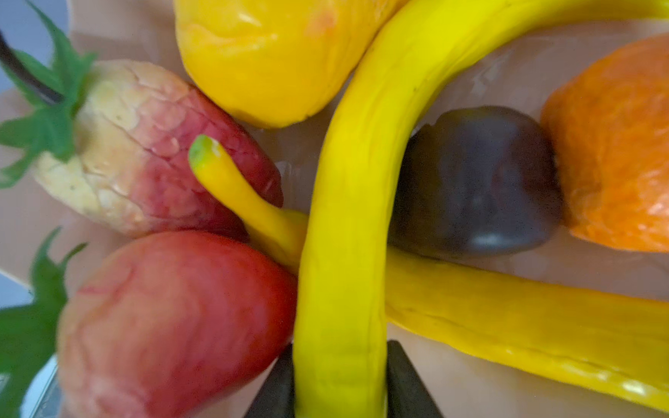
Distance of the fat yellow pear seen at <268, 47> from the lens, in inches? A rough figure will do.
Looks like 3 inches.
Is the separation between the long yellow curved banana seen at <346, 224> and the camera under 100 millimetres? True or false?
True.
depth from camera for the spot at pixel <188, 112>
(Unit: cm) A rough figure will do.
8 centimetres, roughly.
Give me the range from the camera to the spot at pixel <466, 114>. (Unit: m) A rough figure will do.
Estimated at 0.08 metres.
